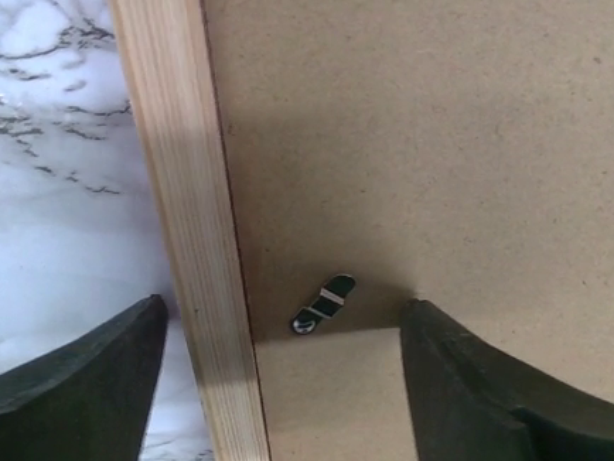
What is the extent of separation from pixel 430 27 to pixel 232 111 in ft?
0.15

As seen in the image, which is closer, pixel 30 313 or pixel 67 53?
pixel 67 53

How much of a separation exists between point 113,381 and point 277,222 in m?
0.05

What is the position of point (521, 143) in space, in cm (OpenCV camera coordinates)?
(5.1, -2.1, 13.2)

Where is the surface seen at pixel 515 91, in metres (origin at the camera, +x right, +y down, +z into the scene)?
(0.047, -0.031, 0.125)

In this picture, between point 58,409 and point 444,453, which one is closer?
point 58,409

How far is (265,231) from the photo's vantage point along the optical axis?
134 millimetres

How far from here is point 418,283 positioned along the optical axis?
148mm

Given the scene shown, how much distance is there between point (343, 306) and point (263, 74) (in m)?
0.06

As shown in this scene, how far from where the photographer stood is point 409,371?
0.450ft

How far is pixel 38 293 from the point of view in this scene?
14.4 centimetres

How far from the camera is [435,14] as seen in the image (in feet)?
0.38

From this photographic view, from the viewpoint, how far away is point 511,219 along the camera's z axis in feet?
0.47

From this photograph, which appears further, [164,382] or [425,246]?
[164,382]

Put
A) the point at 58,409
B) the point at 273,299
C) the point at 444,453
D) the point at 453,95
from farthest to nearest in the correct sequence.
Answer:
the point at 273,299, the point at 453,95, the point at 444,453, the point at 58,409

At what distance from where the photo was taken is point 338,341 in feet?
0.50

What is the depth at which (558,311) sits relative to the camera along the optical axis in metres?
0.16

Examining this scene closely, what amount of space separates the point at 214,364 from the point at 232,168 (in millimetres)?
49

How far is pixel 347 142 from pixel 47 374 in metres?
0.08

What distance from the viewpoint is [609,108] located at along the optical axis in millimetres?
130

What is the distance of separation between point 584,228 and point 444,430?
7.5 cm

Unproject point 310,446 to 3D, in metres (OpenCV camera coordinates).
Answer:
(0.001, 0.068, 0.173)

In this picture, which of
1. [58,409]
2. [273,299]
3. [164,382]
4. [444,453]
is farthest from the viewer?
[164,382]
